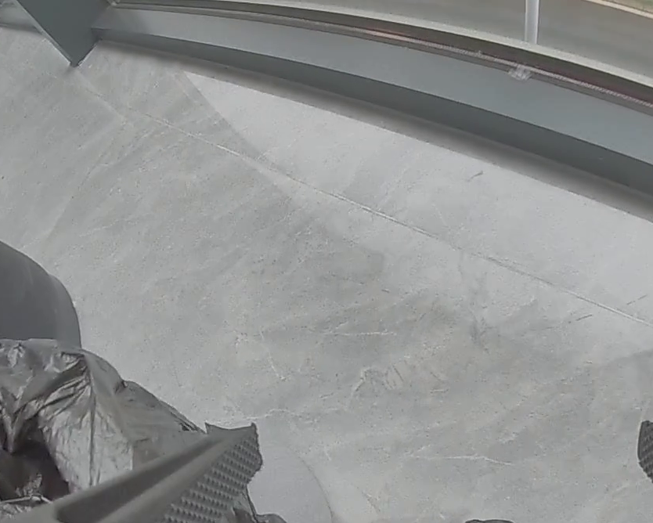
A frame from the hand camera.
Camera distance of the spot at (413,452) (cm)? Around 30.9 centimeters.
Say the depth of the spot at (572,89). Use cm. 31.3 centimeters or so.
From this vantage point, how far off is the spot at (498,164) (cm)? Somewhere near 35.9 centimeters.
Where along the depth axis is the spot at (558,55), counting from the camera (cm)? Maybe 31.6 centimeters.
